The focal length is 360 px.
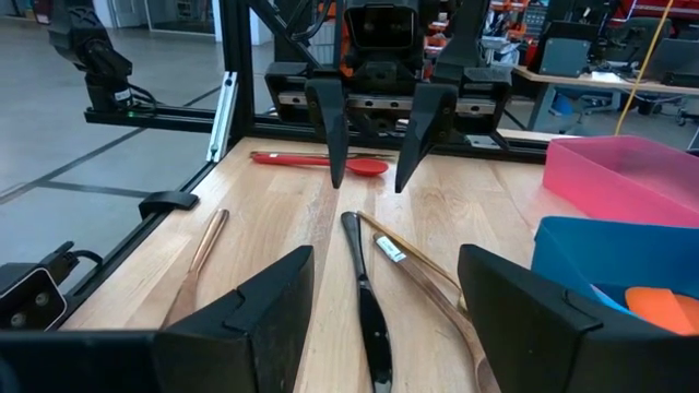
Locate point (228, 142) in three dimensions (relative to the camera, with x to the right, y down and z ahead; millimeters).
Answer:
(-201, -92, 580)

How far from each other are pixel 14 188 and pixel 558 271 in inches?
103.69

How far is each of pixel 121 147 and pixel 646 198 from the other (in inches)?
114.49

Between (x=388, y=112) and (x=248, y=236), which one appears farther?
(x=248, y=236)

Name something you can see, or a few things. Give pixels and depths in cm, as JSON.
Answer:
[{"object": "knife", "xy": [366, 295], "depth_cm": 30.6}]

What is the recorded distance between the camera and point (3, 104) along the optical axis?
3.077 meters

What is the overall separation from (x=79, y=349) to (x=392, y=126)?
283 millimetres

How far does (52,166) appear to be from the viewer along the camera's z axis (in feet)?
7.191

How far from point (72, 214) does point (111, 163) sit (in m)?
0.628

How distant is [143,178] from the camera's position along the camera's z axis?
2.141m

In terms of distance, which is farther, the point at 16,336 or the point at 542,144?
the point at 542,144

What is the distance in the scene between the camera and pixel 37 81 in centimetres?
373.1

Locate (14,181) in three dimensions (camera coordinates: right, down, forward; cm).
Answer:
(-192.7, -9.7, 200.6)

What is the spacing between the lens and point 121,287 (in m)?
0.296

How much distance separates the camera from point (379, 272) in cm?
33.8

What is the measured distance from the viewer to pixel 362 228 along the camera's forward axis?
399 mm

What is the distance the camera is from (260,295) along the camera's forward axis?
2.82 inches

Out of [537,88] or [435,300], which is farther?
[537,88]
